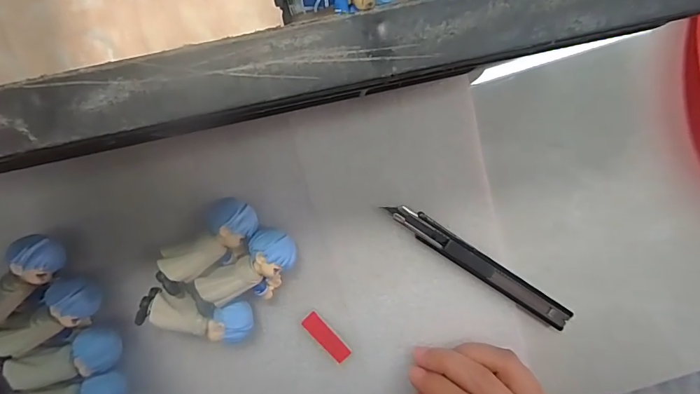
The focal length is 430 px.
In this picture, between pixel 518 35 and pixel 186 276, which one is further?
pixel 186 276

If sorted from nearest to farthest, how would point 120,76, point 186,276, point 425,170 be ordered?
point 120,76 → point 186,276 → point 425,170

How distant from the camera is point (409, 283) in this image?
0.272m

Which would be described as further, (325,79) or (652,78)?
(652,78)

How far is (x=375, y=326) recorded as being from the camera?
0.910ft

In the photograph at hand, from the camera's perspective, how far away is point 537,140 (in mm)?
268

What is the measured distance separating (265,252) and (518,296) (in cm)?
16.4

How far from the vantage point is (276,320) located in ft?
0.894

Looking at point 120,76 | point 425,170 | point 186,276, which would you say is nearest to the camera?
point 120,76

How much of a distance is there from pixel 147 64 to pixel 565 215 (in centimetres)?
25.7

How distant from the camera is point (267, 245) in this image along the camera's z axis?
0.237 m

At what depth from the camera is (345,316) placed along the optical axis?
0.276m

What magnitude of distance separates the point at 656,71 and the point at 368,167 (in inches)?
7.44

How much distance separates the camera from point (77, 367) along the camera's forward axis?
0.244 metres

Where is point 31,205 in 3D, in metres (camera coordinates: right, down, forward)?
(-0.188, 0.005, 0.252)

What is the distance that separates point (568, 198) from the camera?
27.5 cm

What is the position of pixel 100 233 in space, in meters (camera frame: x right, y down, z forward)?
(-0.152, 0.022, 0.258)

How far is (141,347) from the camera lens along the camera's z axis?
265 mm

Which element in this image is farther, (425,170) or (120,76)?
(425,170)

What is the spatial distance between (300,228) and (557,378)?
20.3 cm

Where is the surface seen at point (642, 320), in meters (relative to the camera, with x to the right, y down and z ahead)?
(0.204, 0.086, 0.297)

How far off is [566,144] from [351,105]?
13.8 cm

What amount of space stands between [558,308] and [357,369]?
0.446 feet
